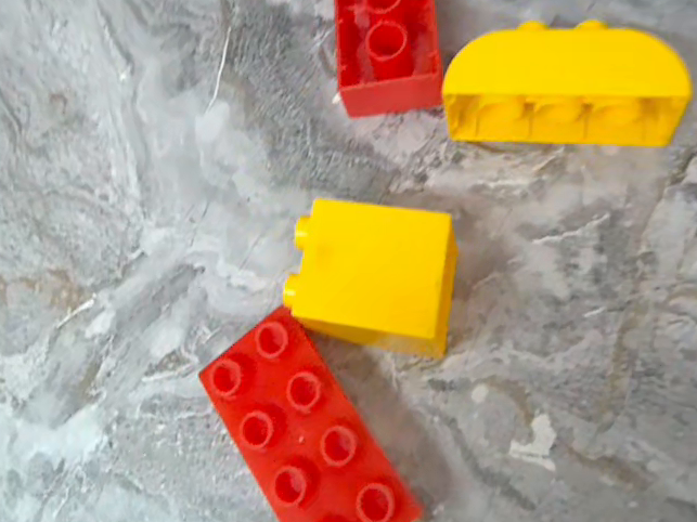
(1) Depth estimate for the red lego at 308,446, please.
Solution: 0.199m.
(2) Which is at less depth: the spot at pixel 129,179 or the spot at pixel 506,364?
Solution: The spot at pixel 506,364.
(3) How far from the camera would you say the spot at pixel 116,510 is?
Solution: 0.224m.
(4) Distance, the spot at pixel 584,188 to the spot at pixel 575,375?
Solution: 0.052m.
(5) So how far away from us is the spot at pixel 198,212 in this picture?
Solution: 0.243m.
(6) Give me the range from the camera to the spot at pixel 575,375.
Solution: 0.209m.
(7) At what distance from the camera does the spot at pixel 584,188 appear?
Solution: 0.221m.
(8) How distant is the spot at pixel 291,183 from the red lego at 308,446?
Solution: 0.082m.
